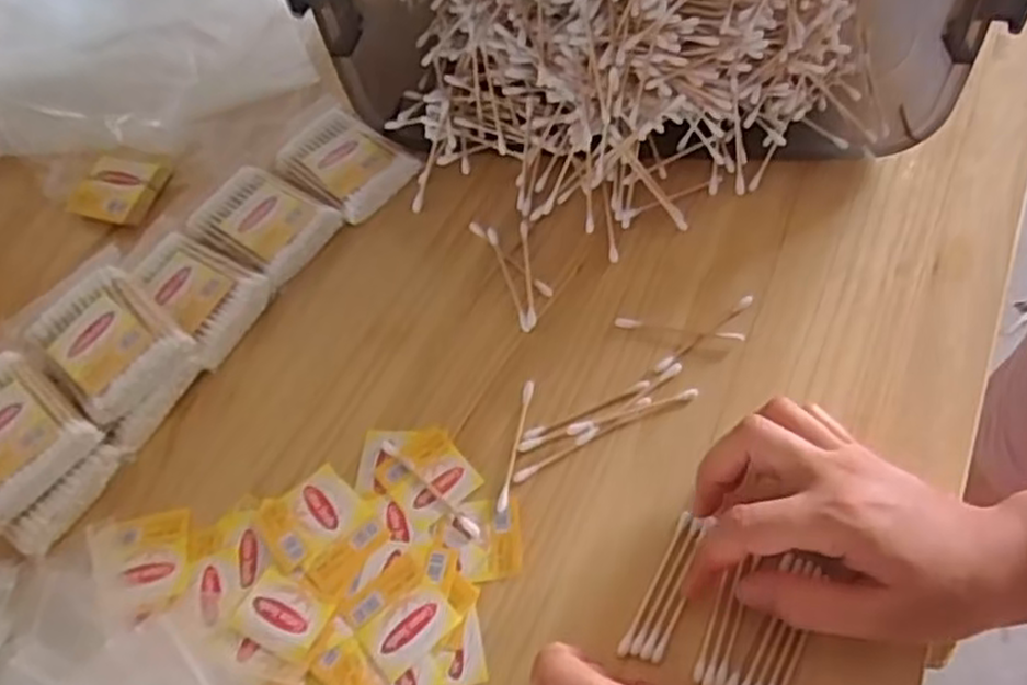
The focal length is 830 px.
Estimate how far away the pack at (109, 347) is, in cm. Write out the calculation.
Endpoints: (54, 293), (153, 392)
True span ≈ 7.4 cm
Span in pixels = √((153 - 54)² + (392 - 293)²) = 140 px
Distance = focal length × true span / span in pixels = 830 × 7.4 / 140 = 43.9 cm
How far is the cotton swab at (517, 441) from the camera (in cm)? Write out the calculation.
Endpoints: (530, 379), (499, 518)
True span ≈ 7.4 cm
Span in pixels = √((530 - 499)² + (518 - 379)²) = 142 px
Distance = focal length × true span / span in pixels = 830 × 7.4 / 142 = 43.3 cm
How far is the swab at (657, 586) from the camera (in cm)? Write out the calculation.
Endpoints: (693, 514), (624, 658)
True span ≈ 7.5 cm
Span in pixels = √((693 - 624)² + (658 - 514)²) = 160 px
Distance = focal length × true span / span in pixels = 830 × 7.5 / 160 = 38.9 cm
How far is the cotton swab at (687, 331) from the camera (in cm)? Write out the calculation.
Endpoints: (613, 324), (745, 338)
True span ≈ 7.5 cm
Span in pixels = √((745 - 613)² + (338 - 324)²) = 133 px
Distance = focal length × true span / span in pixels = 830 × 7.5 / 133 = 46.8 cm
